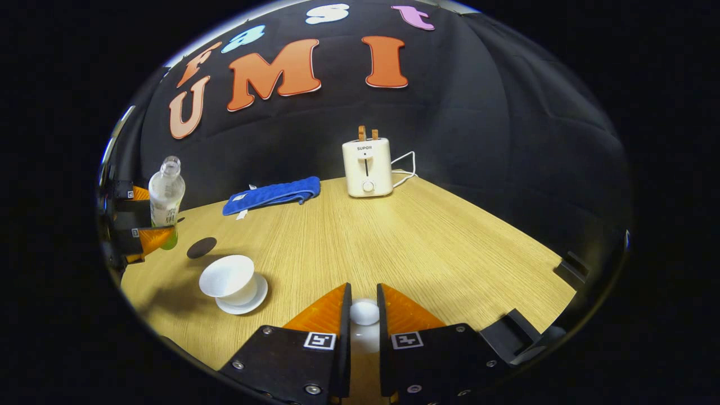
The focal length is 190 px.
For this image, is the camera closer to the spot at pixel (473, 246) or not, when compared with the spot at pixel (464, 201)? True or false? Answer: true
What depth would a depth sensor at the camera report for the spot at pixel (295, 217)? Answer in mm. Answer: Relative to the camera, the spot at pixel (295, 217) sits at a depth of 433 mm.
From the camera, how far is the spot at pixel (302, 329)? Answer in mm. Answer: Relative to the camera, the spot at pixel (302, 329) sits at a depth of 79 mm.
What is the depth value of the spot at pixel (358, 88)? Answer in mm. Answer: The camera is separated from the spot at pixel (358, 88) by 534 mm.
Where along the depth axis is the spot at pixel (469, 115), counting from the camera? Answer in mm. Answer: Along the camera's viewing axis, the spot at pixel (469, 115) is 501 mm out.
